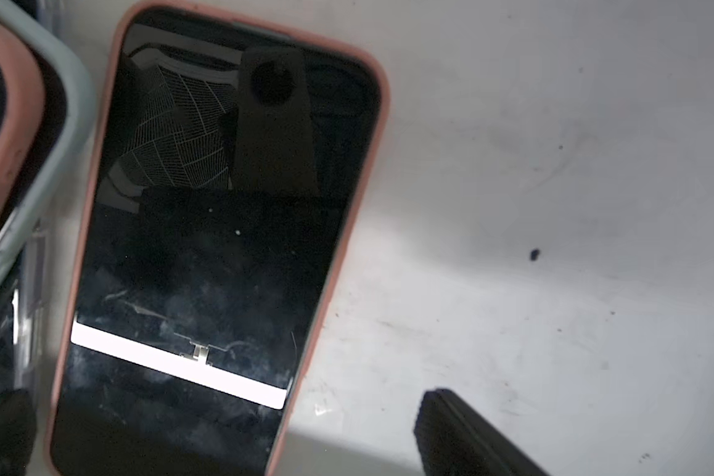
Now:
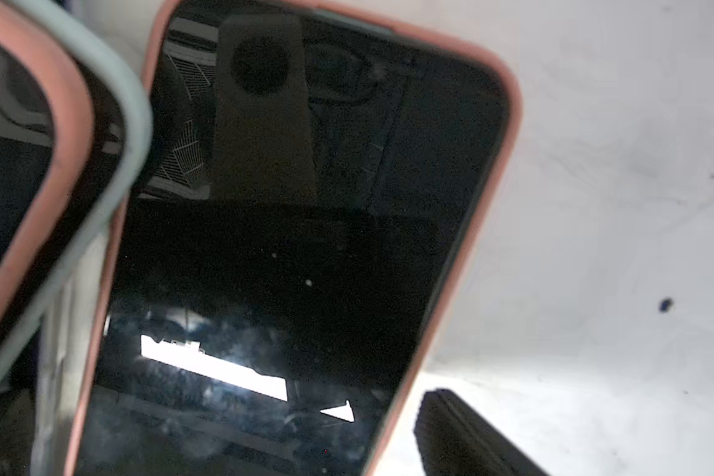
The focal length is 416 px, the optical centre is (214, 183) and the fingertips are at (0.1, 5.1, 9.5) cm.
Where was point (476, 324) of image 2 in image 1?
[382, 273]
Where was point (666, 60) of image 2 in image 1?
[512, 56]
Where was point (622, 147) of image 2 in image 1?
[486, 126]
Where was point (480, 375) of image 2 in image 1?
[388, 316]
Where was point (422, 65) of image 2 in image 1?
[318, 62]
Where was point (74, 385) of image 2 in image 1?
[57, 328]
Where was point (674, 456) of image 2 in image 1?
[555, 386]
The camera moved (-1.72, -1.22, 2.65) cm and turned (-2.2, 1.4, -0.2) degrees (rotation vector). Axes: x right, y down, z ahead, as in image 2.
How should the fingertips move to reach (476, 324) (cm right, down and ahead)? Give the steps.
In image 1: (382, 273)
Lens distortion: small
With the camera's turn undone = (382, 273) rotated by (2.2, -1.4, 0.2) degrees = (369, 256)
Disparity in x = 369 - 476 = -107 px
Pixels from centre = 369 - 214 = 155 px
Depth = (focal length * move right - pixels from centre * move ahead) / disparity = (416 * (-1.72) - 155 * 2.65) / (-107) = (-715.52 - 410.75) / (-107) = -1126.27 / (-107) = 10.5 cm
Right of the camera: about 6.6 cm
Down from the camera: about 3.4 cm
Offset = (right, down, depth) - fingertips = (6.6, 3.4, 10.5) - (0.1, 5.1, 9.5) = (6.5, -1.7, 1.0) cm
If I closed now, would that point be between the fingertips? no
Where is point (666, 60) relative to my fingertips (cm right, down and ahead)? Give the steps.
In image 1: (512, 56)
Lens distortion: small
With the camera's turn undone = (512, 56) rotated by (2.2, -1.4, 0.2) degrees = (501, 42)
Disparity in x = 501 - 666 = -165 px
Pixels from centre = 501 - 214 = 287 px
Depth = (focal length * move right - pixels from centre * move ahead) / disparity = (416 * (-1.72) - 287 * 2.65) / (-165) = (-715.52 - 760.55) / (-165) = -1476.07 / (-165) = 8.9 cm
Right of the camera: about 9.7 cm
Down from the camera: about -2.5 cm
Offset = (right, down, depth) - fingertips = (9.7, -2.5, 8.9) - (0.1, 5.1, 9.5) = (9.6, -7.6, -0.6) cm
If I closed now, would that point be between the fingertips? no
